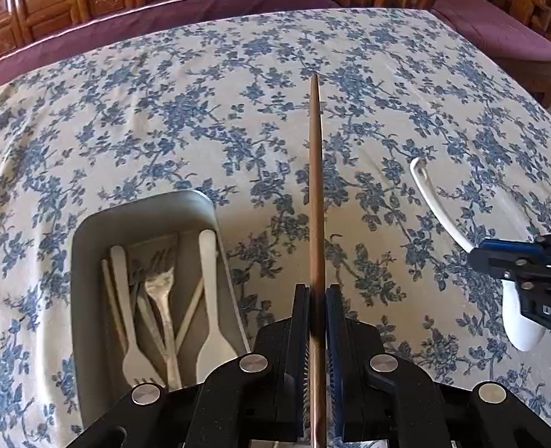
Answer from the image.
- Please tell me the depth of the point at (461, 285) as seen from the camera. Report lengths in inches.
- The point at (461, 285) sits about 11 in away.
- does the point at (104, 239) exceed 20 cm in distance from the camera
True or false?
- true
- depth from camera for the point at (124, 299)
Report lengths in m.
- About 0.26 m.
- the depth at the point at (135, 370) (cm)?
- Roughly 22 cm.
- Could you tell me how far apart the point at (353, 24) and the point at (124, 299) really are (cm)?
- About 60 cm apart.
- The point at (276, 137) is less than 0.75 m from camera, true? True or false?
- true
